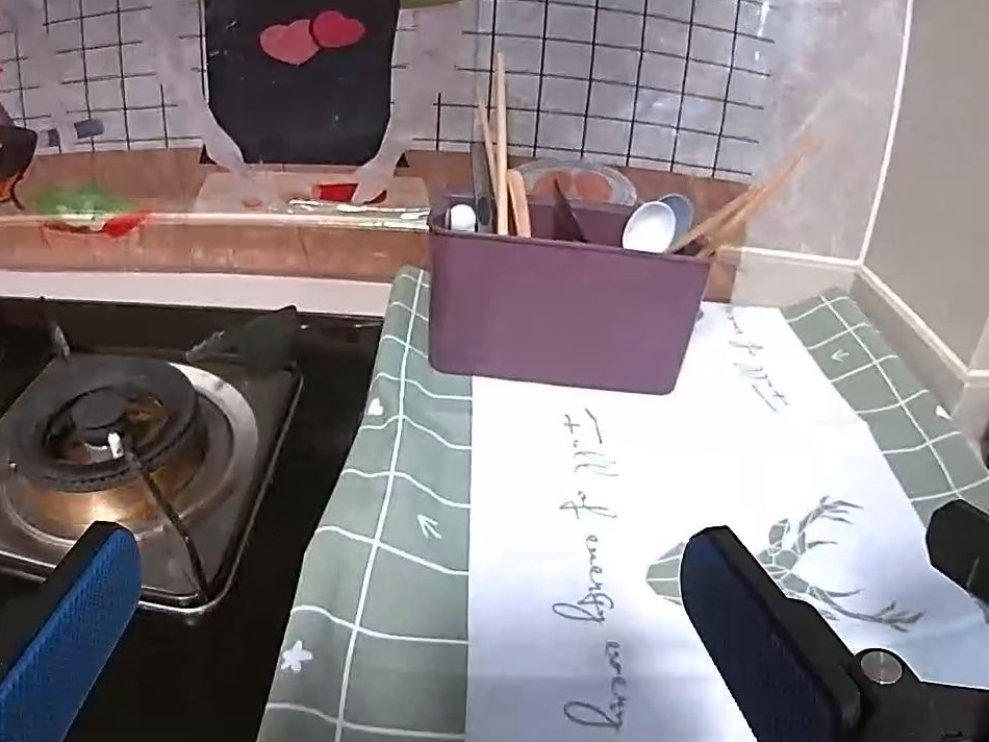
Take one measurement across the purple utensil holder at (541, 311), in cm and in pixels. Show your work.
Real size ≈ 17.8 cm
Opposite edges: (431, 279), (699, 306)
Apparent size = √((699 − 431)² + (306 − 279)²) = 269 px
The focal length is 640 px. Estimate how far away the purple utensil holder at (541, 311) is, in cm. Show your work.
Distance = focal length × real size ÷ apparent size = 640 × 17.8 ÷ 269 = 42.3 cm
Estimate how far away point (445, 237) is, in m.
0.398
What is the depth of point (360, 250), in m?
0.554
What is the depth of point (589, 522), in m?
0.325
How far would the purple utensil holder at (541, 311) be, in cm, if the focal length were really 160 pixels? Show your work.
Distance = focal length × real size ÷ apparent size = 160 × 17.8 ÷ 269 = 10.6 cm
